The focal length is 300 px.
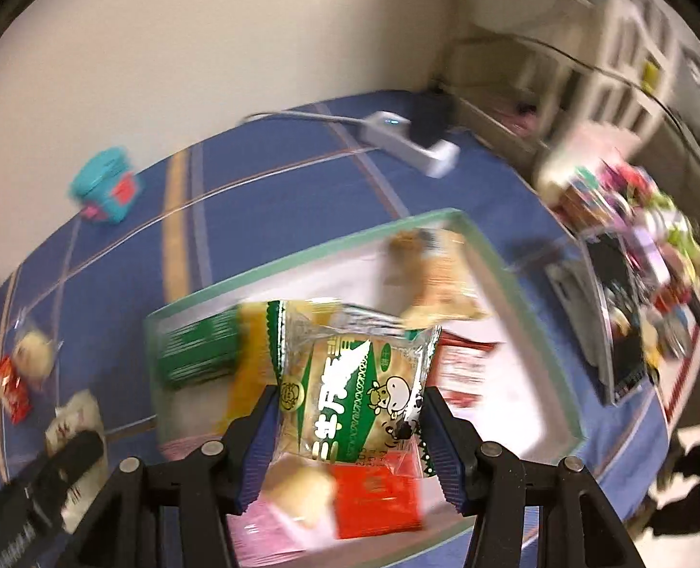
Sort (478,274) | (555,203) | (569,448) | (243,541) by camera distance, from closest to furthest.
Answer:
(243,541)
(569,448)
(478,274)
(555,203)

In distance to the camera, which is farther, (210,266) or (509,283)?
(210,266)

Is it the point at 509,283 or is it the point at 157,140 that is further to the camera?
the point at 157,140

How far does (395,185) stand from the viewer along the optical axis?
31.5cm

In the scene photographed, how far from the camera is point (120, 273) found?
0.266m

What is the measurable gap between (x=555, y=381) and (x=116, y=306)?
0.421 meters

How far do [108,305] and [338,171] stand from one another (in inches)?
11.91

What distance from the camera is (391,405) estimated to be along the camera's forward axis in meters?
0.095

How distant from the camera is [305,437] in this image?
9.1cm

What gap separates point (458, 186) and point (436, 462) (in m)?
0.308

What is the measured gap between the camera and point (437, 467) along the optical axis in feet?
0.260

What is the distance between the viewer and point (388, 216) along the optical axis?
0.956ft

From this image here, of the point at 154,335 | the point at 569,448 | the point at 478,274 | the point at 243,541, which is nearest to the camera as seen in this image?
the point at 243,541

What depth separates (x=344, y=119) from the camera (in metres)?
0.382

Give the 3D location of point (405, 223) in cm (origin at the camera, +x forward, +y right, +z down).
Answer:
(25.0, 4.7, -5.3)

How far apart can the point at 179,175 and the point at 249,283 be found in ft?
0.806

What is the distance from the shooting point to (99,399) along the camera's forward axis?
0.642 feet

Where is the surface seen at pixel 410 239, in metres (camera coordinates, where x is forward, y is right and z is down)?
(0.240, 0.050, -0.037)

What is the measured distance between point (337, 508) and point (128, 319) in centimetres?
25.9

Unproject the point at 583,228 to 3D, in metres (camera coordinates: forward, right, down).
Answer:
(0.289, 0.296, -0.080)

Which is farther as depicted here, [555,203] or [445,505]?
[555,203]

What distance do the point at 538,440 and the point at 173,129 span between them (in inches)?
22.95

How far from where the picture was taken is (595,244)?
198 mm
